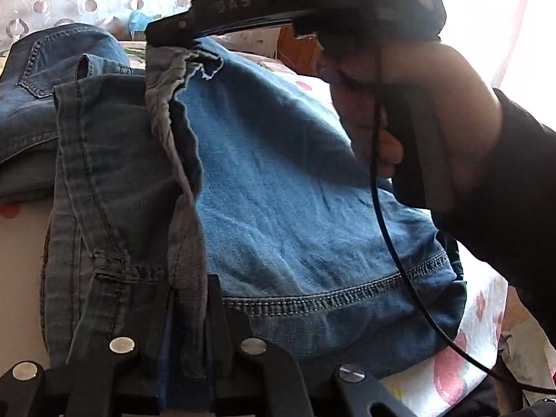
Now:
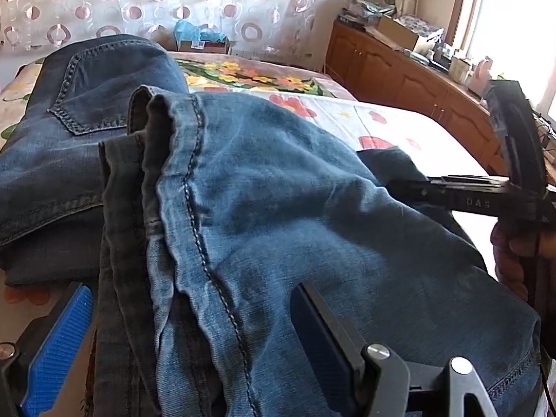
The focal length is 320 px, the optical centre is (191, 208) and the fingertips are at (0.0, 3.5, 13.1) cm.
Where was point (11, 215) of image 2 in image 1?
out of view
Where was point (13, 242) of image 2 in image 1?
out of view
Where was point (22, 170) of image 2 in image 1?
[0, 120]
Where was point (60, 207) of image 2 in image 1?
[29, 141]
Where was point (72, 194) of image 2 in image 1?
[37, 132]
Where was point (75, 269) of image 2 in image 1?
[38, 182]
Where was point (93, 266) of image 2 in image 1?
[52, 179]
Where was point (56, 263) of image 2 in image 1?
[26, 179]
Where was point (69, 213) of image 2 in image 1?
[35, 144]
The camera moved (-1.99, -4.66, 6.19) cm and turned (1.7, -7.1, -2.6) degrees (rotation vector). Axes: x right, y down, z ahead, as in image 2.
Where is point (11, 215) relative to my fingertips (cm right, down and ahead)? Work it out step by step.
Match in image 1: out of view, so can't triangulate
Depth ≈ 14.7 cm
Right of the camera ≈ -9.4 cm
Down from the camera ≈ 0.4 cm
From the fingertips = (right, down, depth) - fingertips = (-9.4, 0.4, 14.7) - (0.0, 3.5, 13.1) = (-9.4, -3.1, 1.6) cm
Is that point where the fingertips would close? no
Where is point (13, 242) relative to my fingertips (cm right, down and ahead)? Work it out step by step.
Match in image 1: out of view, so can't triangulate
Depth ≈ 15.0 cm
Right of the camera ≈ -9.5 cm
Down from the camera ≈ 1.8 cm
From the fingertips = (right, down, depth) - fingertips = (-9.5, 1.8, 15.0) - (0.0, 3.5, 13.1) = (-9.5, -1.7, 1.9) cm
Is that point where the fingertips would close? no
